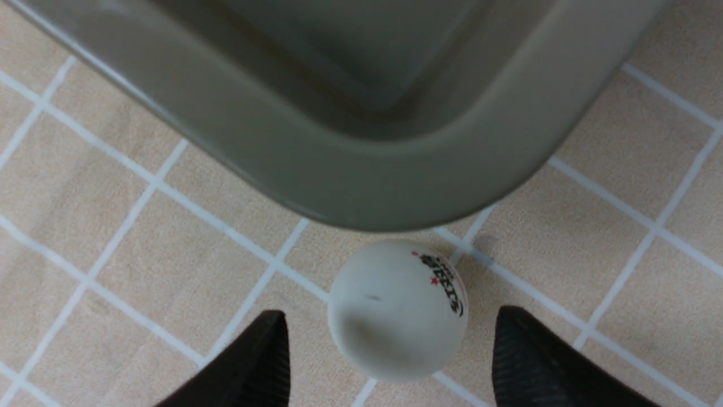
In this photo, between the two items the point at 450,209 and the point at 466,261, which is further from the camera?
the point at 466,261

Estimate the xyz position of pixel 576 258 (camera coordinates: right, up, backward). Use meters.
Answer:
(0.076, -0.018, -0.182)

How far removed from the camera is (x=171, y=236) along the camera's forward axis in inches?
6.99

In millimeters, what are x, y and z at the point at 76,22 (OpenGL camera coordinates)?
(-48, 31, -86)

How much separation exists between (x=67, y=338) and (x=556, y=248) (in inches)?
6.80

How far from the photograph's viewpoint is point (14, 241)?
176mm

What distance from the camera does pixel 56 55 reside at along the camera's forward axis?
175 mm

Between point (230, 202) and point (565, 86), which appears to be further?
point (230, 202)

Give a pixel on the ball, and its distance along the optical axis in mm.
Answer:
(396, 311), 139 mm

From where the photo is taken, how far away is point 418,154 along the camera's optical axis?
0.293 feet

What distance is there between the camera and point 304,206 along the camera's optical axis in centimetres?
8.7

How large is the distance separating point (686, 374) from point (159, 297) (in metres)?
0.188

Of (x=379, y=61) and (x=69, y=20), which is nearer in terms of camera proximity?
(x=69, y=20)

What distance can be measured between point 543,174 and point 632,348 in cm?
6.9

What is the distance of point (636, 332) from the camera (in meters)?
0.182

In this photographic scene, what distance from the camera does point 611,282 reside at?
18.2 centimetres

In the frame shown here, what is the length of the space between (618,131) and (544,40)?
108mm

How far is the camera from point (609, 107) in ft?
0.598
